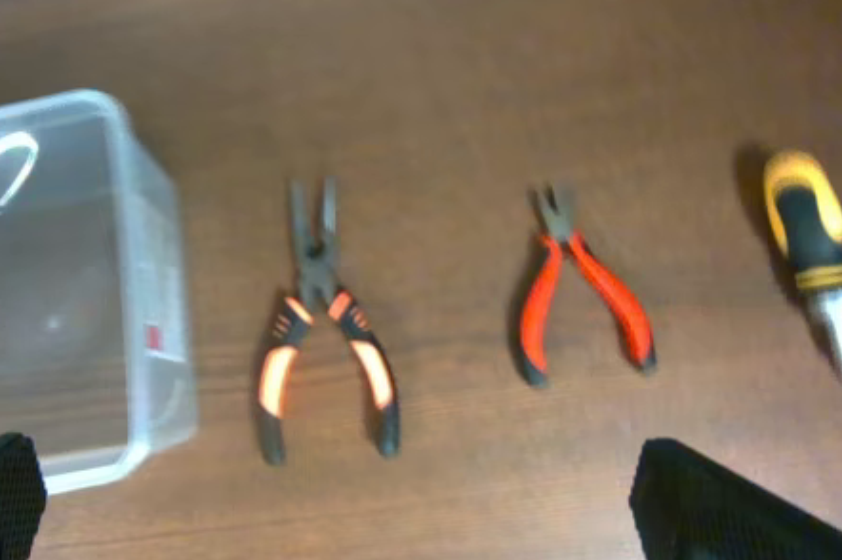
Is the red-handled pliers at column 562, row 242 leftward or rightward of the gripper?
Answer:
right
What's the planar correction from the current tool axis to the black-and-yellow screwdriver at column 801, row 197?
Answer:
right 23.9 centimeters, down 3.9 centimeters
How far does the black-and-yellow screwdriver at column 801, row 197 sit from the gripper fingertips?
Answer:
33.2 centimeters
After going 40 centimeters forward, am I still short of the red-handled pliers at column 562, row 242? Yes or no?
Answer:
no
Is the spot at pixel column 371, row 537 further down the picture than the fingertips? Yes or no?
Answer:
yes
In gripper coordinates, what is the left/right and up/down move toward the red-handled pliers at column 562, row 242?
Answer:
right 12.6 centimeters, down 7.4 centimeters
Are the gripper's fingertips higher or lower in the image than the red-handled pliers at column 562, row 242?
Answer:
lower
